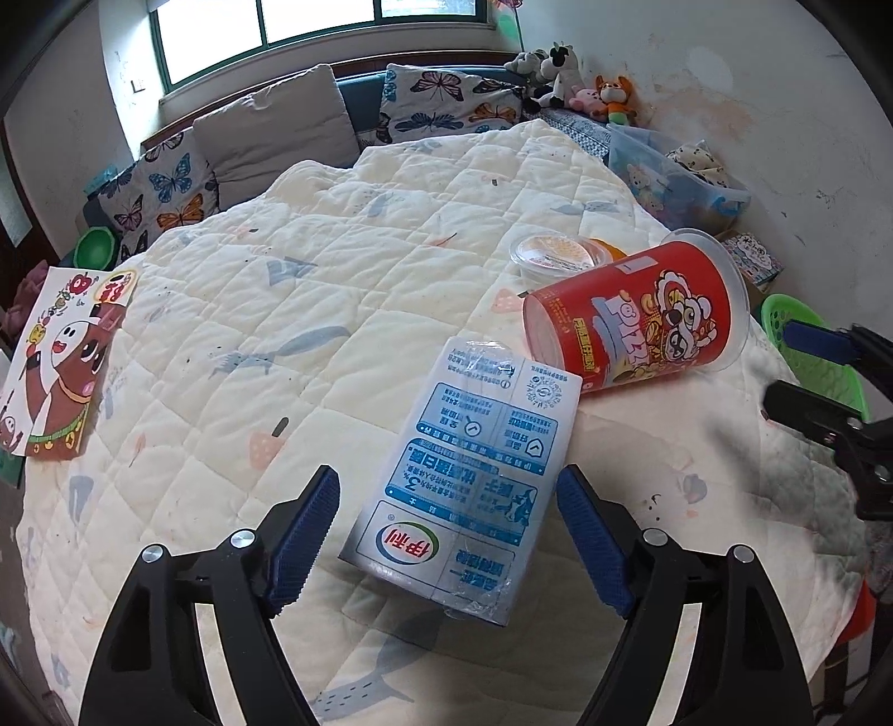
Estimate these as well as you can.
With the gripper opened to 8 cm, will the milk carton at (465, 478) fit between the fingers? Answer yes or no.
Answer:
Yes
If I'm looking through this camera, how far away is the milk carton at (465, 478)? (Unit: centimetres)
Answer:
Maybe 11.9 cm.
